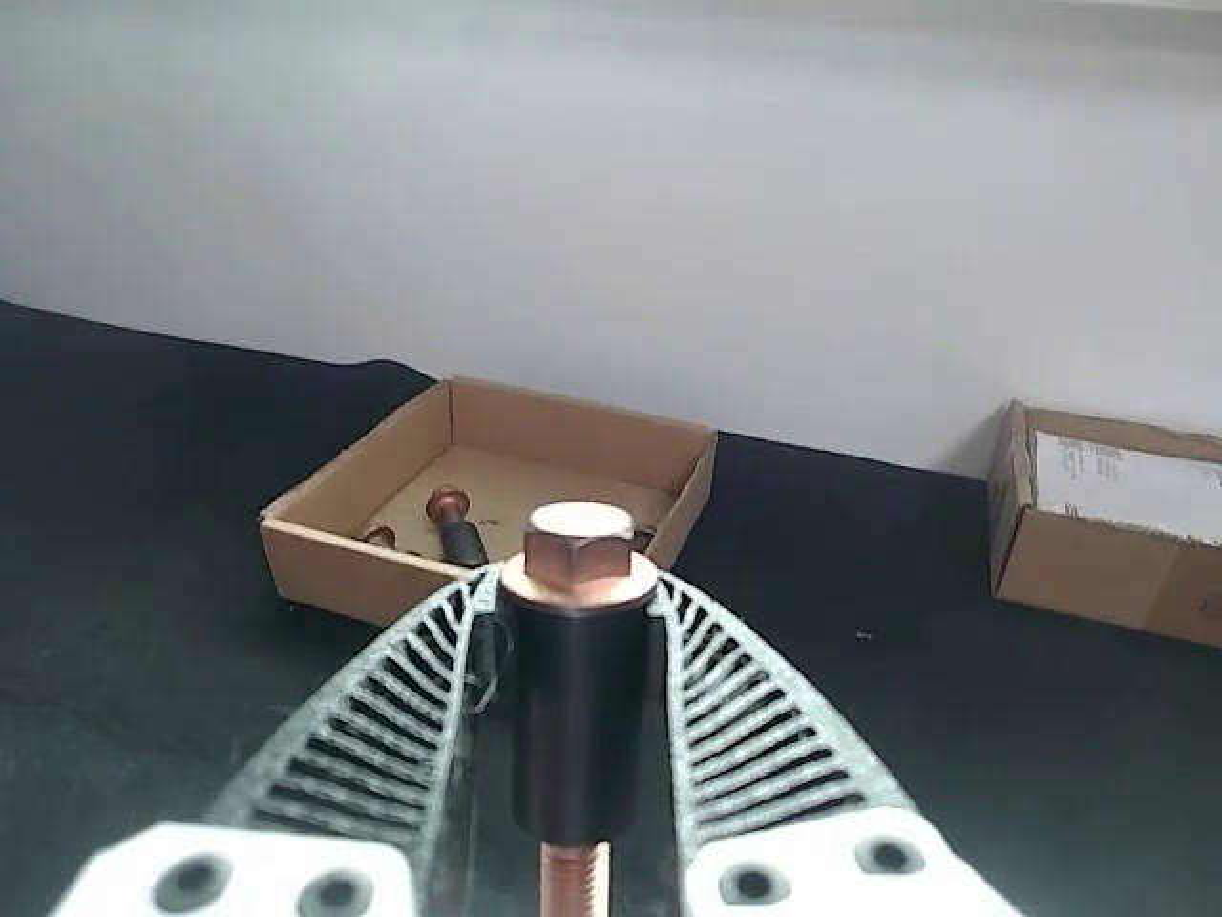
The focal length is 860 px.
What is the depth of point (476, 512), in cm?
45.0
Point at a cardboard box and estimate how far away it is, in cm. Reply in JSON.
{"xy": [524, 449], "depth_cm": 48.7}
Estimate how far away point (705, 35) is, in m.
0.42
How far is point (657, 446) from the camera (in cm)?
45.7
